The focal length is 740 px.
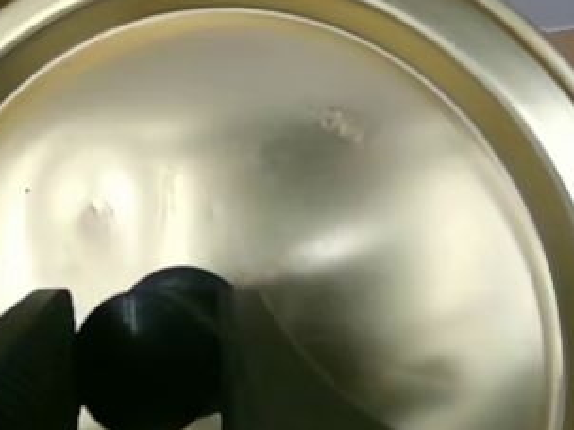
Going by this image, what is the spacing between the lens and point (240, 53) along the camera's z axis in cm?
16.0

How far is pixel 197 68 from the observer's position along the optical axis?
161 mm

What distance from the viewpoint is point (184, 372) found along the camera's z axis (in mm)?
120

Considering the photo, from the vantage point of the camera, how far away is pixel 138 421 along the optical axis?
122 millimetres

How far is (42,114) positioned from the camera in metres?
0.16

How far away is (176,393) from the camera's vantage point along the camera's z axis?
12.1 cm

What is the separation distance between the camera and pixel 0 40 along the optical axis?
0.518 feet
